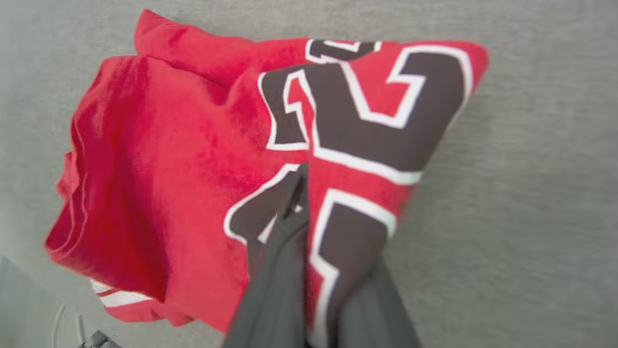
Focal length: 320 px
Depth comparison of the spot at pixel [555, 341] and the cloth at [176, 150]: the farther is the cloth at [176, 150].
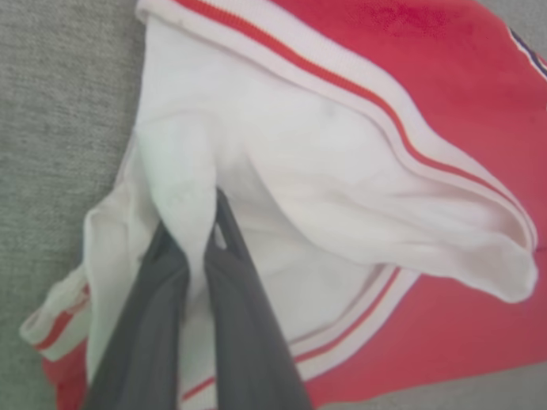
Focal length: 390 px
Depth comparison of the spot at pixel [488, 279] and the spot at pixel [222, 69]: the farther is the spot at pixel [488, 279].
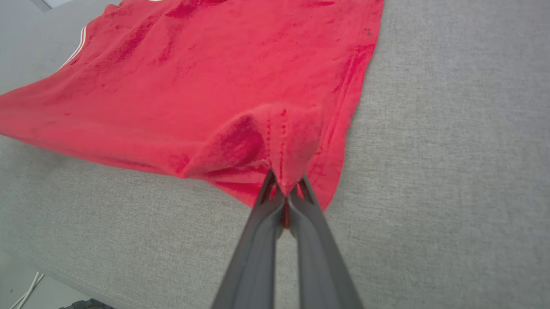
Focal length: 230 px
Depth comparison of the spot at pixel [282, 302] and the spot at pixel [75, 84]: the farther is the spot at pixel [75, 84].
